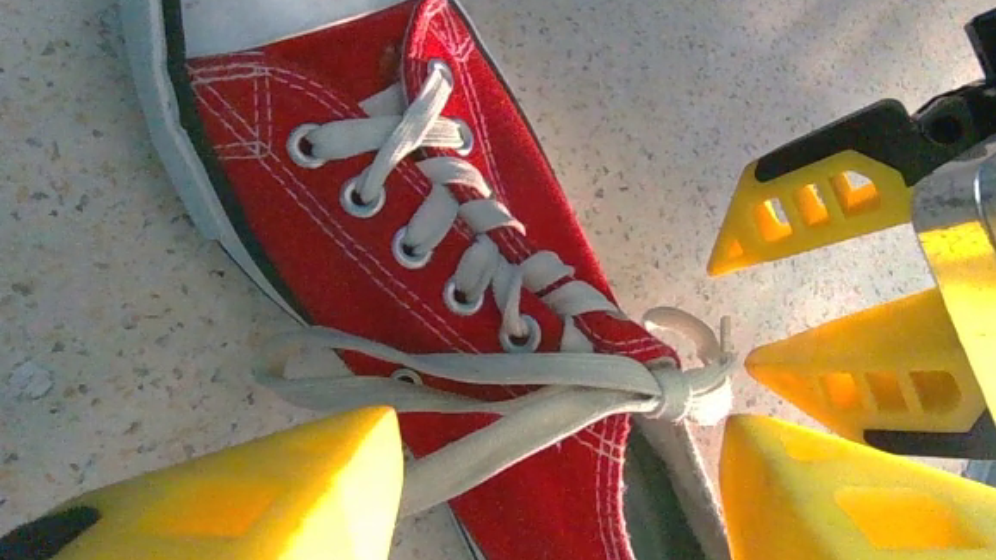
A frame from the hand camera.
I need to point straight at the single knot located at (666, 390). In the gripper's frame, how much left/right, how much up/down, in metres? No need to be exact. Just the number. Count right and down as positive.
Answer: [0.02, 0.03]
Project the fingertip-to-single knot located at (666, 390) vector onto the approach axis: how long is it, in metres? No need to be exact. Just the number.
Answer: 0.04
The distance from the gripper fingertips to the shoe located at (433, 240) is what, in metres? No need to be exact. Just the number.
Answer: 0.07
